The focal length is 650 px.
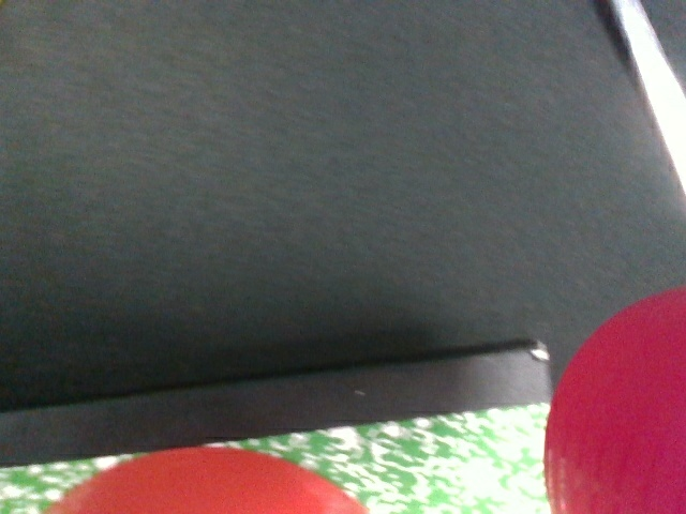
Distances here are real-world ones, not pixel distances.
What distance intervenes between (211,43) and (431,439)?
147 mm

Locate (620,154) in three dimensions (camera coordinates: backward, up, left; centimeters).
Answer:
(-21.5, 3.4, -9.0)

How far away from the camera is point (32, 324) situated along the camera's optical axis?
0.217 meters

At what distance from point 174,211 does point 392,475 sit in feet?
0.366

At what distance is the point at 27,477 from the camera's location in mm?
209

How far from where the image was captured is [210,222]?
0.217m

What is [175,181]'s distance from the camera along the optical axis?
21.7cm

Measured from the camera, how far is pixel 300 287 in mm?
216

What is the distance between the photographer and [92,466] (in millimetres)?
209

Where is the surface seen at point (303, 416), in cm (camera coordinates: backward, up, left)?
(-20.8, -5.1, 1.3)

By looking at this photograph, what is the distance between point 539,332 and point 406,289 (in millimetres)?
46

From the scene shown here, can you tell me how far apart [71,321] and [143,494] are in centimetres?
6.1

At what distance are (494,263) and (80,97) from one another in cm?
14.7

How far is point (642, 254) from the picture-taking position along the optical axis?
21.5 centimetres

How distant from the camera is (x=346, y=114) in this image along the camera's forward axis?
21.6cm

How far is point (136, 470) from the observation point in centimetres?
20.6

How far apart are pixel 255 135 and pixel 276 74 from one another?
21 millimetres

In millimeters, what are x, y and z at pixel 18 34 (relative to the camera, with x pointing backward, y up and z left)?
(-217, 74, 108)
